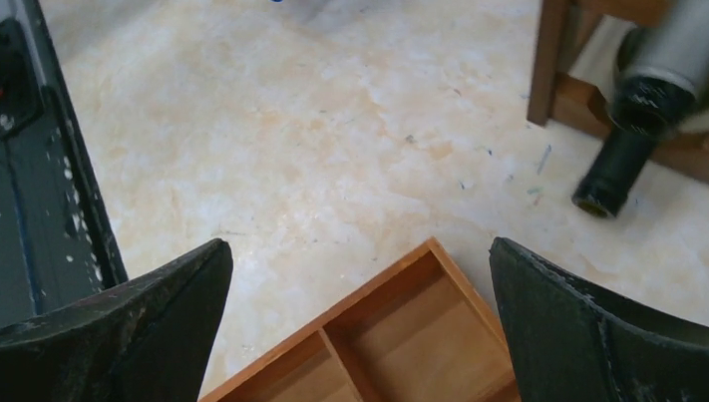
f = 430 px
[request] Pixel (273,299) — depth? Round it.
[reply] 33 centimeters
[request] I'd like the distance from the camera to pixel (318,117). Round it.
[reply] 38 centimeters
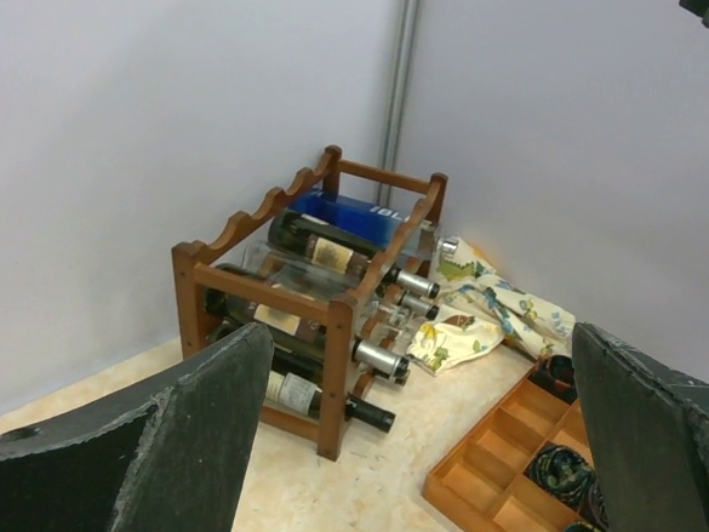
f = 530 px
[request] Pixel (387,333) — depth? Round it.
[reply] 89 centimeters
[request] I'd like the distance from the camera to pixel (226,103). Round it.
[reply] 79 centimeters
